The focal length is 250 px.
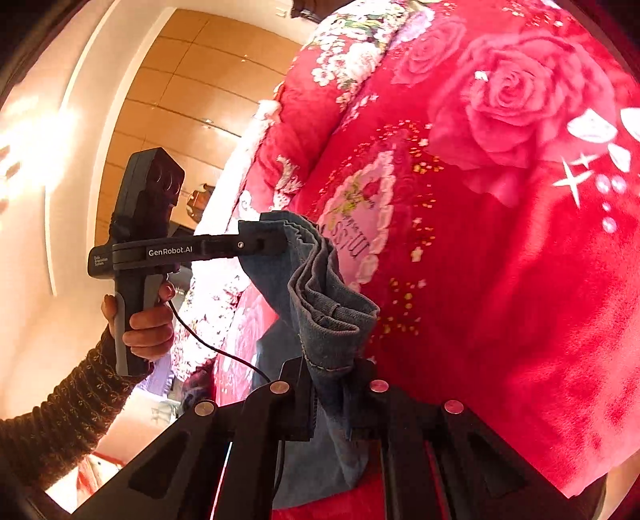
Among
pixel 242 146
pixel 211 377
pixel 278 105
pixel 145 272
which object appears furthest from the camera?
pixel 211 377

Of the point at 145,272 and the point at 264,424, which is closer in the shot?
the point at 264,424

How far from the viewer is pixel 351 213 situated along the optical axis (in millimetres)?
337

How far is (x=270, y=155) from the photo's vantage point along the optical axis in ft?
1.899

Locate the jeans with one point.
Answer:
(320, 296)

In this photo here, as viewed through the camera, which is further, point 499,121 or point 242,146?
point 242,146

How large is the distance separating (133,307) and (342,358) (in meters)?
0.155

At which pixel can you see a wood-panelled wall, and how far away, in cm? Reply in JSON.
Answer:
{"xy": [180, 91], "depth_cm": 169.5}

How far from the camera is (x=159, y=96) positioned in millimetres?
1632

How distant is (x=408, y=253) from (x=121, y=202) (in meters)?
0.231

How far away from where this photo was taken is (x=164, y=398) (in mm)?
1602

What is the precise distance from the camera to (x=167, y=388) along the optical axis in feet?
5.427

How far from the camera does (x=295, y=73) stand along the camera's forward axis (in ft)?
1.591

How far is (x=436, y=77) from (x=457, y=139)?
0.175 meters

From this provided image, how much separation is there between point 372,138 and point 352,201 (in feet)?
0.435

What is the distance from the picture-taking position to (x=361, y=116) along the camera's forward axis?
0.453 m

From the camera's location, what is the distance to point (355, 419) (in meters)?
0.073

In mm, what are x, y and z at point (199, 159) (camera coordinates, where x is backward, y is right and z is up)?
(-2196, -1382, 1270)

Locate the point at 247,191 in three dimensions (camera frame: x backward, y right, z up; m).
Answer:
(-0.635, -0.222, 0.236)
